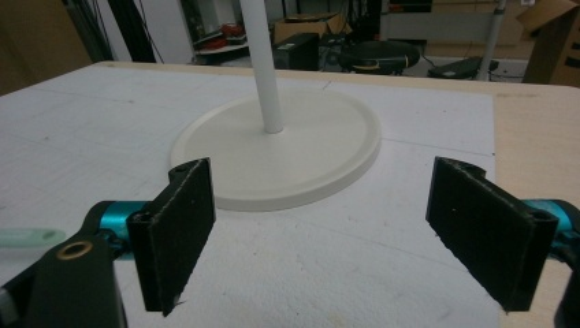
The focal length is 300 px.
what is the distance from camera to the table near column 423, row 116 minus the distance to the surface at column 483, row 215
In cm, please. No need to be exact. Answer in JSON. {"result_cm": 23}
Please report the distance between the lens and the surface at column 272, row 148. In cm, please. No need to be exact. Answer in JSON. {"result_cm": 27}
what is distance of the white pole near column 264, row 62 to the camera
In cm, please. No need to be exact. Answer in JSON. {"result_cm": 25}
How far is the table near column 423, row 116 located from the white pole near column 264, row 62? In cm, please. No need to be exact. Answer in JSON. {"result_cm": 17}
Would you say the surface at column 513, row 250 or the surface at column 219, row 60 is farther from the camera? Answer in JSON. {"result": "surface at column 219, row 60"}
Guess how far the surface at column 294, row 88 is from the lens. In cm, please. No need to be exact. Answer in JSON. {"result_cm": 38}
